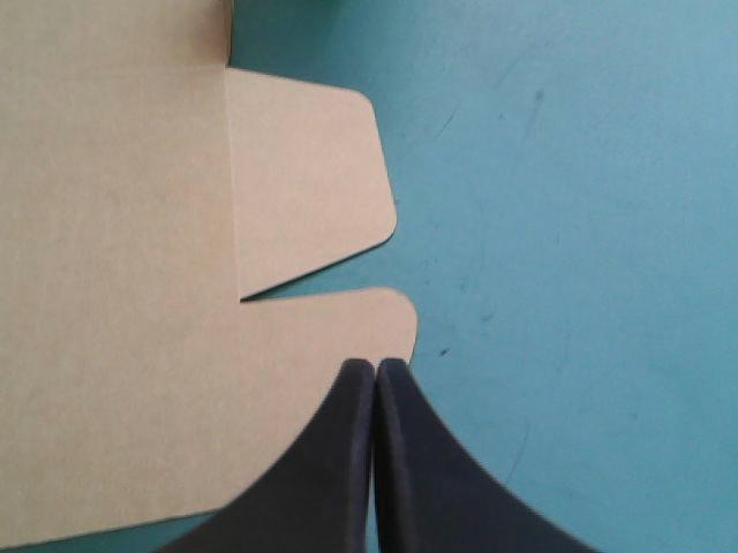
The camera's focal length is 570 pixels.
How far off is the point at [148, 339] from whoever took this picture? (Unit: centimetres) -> 29.9 cm
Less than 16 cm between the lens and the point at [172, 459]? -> no
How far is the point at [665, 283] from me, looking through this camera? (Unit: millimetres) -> 334 mm
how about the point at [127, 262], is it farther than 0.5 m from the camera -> no
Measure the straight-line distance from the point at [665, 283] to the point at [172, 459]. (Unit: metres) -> 0.284 m
